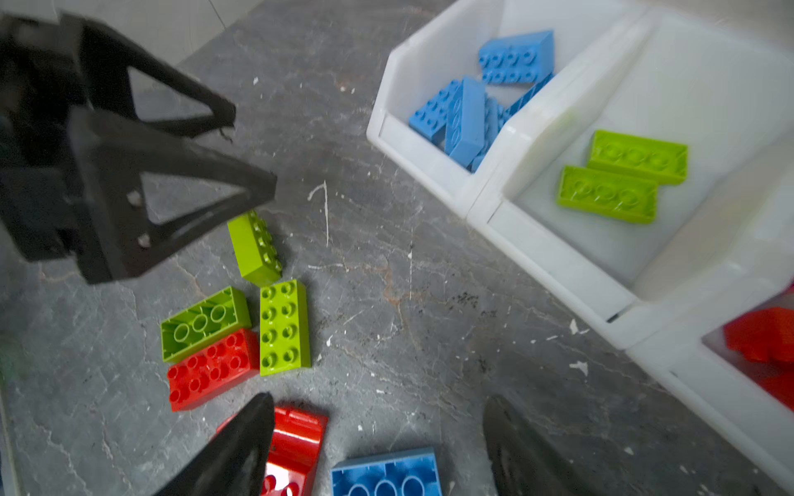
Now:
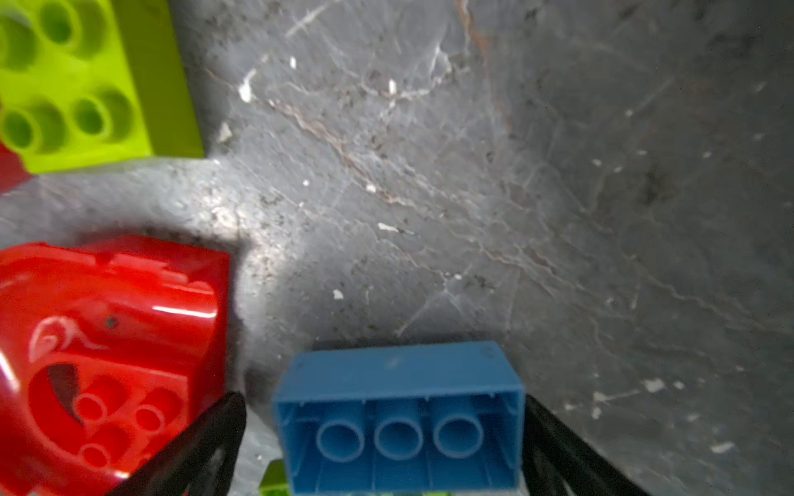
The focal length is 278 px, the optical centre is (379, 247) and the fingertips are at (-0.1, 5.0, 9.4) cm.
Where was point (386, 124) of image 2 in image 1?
[377, 349]
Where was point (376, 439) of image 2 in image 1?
[375, 494]
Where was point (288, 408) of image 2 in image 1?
[336, 475]
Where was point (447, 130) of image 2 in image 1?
[399, 349]
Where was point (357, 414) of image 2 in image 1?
[367, 480]
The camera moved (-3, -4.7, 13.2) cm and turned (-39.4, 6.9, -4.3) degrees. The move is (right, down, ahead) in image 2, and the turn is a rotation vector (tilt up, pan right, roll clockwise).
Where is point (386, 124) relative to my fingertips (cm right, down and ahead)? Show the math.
Same point in image 1: (377, 349)
Lens distortion: small
With the camera's turn undone = (377, 349) rotated by (39.4, -6.9, 4.3) degrees = (342, 148)
Disparity in x = 342 - 386 = -44 px
Pixels from centre = 342 - 379 = -37 px
Depth = (focal length * move right - pixels from centre * move ahead) / disparity = (278 * (-3) - (-37) * 13.2) / (-44) = (-834 - (-488.4)) / (-44) = -345.6 / (-44) = 7.9 cm
Right of the camera: about 0.2 cm
Down from the camera: about -3.3 cm
From the fingertips = (right, down, depth) - fingertips = (0.2, -3.3, 7.9) - (-0.1, 5.0, 9.4) = (0.3, -8.3, -1.5) cm
Would closing now pinch that exact spot? no
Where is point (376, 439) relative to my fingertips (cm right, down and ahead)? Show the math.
Same point in image 1: (375, 494)
Lens distortion: small
With the camera's turn undone = (375, 494) rotated by (39.4, -6.9, 4.3) degrees = (338, 257)
Disparity in y = 257 - 439 = -182 px
Pixels from centre = 257 - 247 = 10 px
Depth = (focal length * move down - pixels from centre * move ahead) / disparity = (278 * (-4.7) - 10 * 13.2) / (-182) = (-1306.6 - 132) / (-182) = -1438.6 / (-182) = 7.9 cm
Right of the camera: about -0.1 cm
Down from the camera: about 5.1 cm
From the fingertips = (right, down, depth) - fingertips = (-0.1, 5.1, 7.9) - (-0.1, 5.0, 9.4) = (0.0, 0.1, -1.5) cm
Would closing now pinch that exact spot? yes
